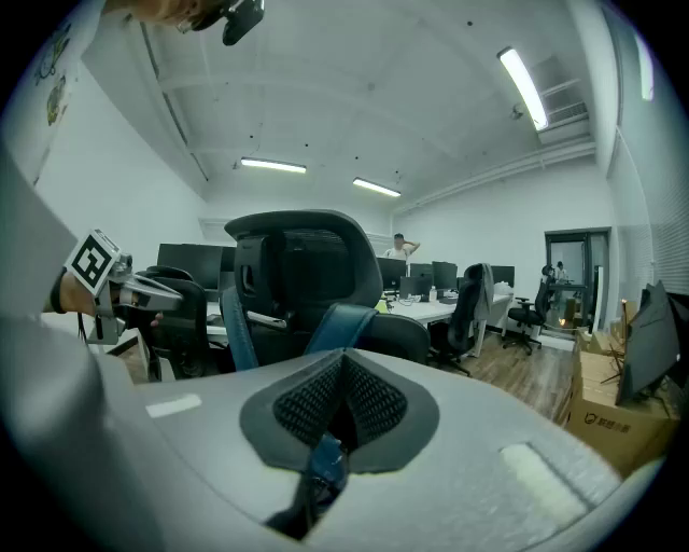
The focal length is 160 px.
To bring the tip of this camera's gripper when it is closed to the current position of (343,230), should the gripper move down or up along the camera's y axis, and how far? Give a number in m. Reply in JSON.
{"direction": "up", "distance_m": 0.112}

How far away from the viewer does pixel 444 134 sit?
185.4 centimetres

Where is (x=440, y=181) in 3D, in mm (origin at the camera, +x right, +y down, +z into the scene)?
(2070, -1968, 2961)

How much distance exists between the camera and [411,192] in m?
3.643

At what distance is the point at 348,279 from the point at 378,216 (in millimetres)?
4338

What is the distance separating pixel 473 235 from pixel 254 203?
4.597 meters

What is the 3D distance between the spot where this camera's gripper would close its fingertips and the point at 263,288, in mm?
159

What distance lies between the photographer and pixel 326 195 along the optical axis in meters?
3.774

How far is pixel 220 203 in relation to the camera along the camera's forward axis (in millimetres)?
3074

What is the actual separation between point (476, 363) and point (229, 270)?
2.715 m

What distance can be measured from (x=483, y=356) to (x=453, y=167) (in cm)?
337.2

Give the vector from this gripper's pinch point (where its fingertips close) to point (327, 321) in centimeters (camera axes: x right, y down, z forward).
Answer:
(-1.7, 1.5, 11.1)

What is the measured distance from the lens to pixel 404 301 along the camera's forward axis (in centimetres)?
155.9

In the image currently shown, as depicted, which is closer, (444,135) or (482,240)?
(444,135)

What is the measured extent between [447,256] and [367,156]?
2.500m

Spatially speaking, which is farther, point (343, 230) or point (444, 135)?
point (444, 135)

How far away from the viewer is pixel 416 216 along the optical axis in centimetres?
366.5

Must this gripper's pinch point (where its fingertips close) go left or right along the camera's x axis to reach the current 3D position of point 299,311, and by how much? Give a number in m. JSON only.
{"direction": "left", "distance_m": 0.065}

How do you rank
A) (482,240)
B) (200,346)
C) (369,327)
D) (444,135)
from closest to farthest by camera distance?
(369,327) → (200,346) → (444,135) → (482,240)

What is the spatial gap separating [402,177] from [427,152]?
0.936 m

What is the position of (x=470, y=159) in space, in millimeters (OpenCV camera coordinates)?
(2331, -2104, 2199)

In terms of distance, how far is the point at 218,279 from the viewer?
96.9cm

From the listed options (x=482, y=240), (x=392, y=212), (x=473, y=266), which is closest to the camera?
(x=473, y=266)

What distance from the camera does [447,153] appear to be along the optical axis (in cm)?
225.4

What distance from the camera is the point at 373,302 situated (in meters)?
0.248

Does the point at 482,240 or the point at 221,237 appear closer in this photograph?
the point at 482,240

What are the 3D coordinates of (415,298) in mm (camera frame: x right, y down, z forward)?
(747, 274, 1653)
